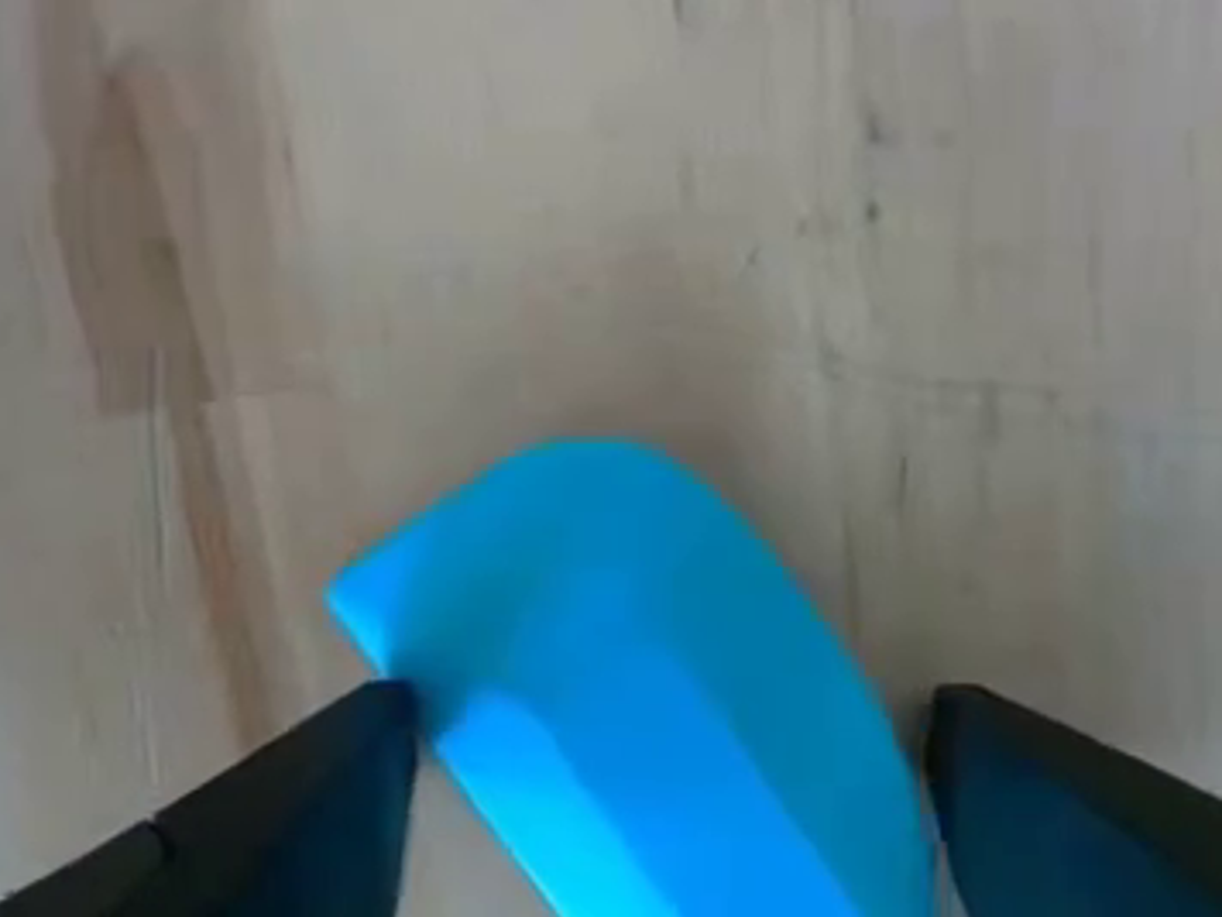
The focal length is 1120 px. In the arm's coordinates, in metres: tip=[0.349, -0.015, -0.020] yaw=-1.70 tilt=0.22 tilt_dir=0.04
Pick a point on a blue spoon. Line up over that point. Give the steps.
Blue spoon: at (695, 891)
Spot straight below the gripper: (675, 729)
Offset right in the picture ~ -0.001 m
Offset up in the picture ~ -0.002 m
Picture right, in the arm's axes = (cos(yaw), sin(yaw)) = (cos(-1.70), sin(-1.70)) = (-0.129, -0.992)
Picture up, in the arm's axes = (-sin(yaw), cos(yaw)) = (0.992, -0.129)
Move = offset right * picture right + offset up * picture up = -0.001 * (-0.129, -0.992) + (-0.002) * (0.992, -0.129) = (-0.002, 0.001) m
Target = tip + move = (0.349, -0.015) + (-0.002, 0.001) = (0.347, -0.014) m
Length of the move = sqrt((-0.002)**2 + 0.001**2) = 0.002 m
Already lined up (within 0.02 m)? 0.002 < 0.02, so yes
